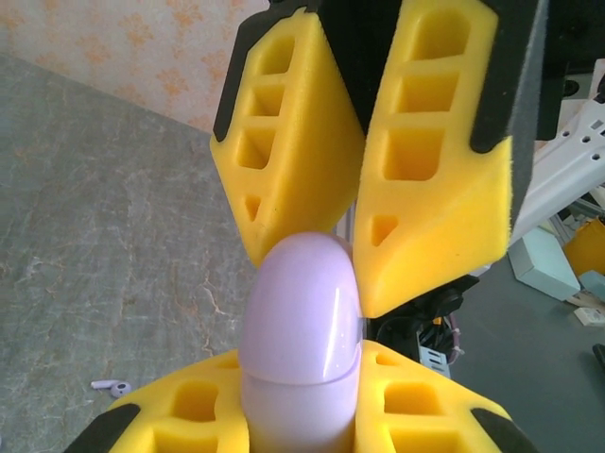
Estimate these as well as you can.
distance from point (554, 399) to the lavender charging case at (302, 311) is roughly 24.7 inches
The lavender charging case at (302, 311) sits 2.3 inches from the camera.
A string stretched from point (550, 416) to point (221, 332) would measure 17.8 inches.
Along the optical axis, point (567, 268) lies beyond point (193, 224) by 8.2 inches.
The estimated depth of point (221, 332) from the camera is 15.8 inches.
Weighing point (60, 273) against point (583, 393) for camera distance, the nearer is point (60, 273).
